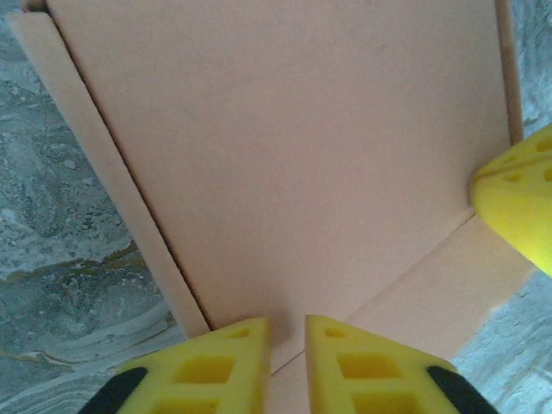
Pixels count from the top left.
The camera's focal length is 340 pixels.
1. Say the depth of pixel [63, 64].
6.4 cm.
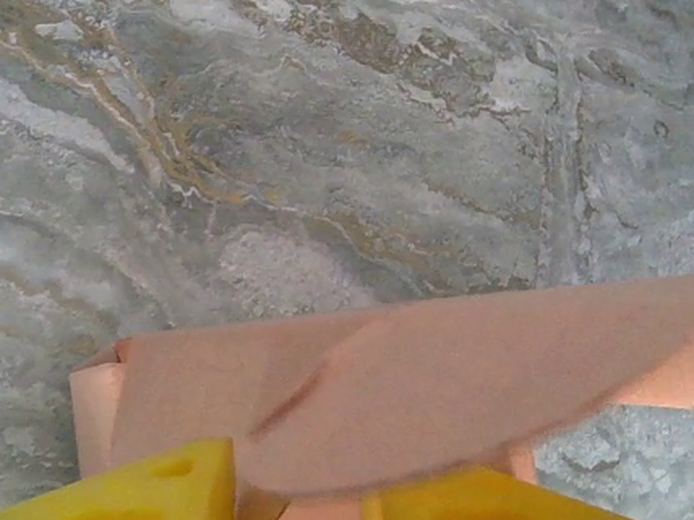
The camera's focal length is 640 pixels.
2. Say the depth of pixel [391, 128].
29.5 cm.
